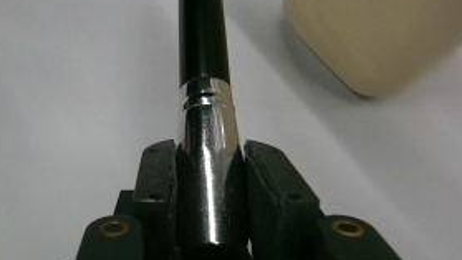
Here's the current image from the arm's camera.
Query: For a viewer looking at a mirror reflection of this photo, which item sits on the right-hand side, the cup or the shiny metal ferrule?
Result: The shiny metal ferrule.
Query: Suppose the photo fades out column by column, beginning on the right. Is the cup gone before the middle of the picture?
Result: Yes.
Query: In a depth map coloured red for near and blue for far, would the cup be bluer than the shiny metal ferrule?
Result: Yes.
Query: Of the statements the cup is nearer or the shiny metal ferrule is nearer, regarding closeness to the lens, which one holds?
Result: The shiny metal ferrule is nearer.
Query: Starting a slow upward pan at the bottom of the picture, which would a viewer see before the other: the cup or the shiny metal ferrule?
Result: The shiny metal ferrule.
